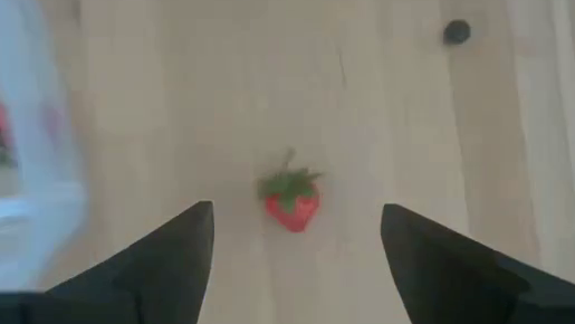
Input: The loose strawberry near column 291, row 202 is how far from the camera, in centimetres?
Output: From the lens, the loose strawberry near column 291, row 202 is about 22.7 cm away.
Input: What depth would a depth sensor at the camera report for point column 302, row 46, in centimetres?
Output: The range from the camera to point column 302, row 46 is 23.1 cm.
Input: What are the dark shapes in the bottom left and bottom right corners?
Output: They are the two fingers of a gripper.
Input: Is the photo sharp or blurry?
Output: The photo is rather blurry, with soft edges and little fine detail.
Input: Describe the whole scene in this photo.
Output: A single red strawberry with green leaves lies on a pale wooden surface, between two dark gripper fingers that reach in from the bottom. Part of a pale, translucent container with something red in it shows at the left edge. A small dark round spot is visible on the wood near the top right.
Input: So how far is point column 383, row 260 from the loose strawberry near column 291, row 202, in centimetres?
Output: From point column 383, row 260 to the loose strawberry near column 291, row 202 it is 7.1 cm.
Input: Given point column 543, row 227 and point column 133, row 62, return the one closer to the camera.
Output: When point column 543, row 227 and point column 133, row 62 are compared by distance to the camera, the closer is point column 133, row 62.
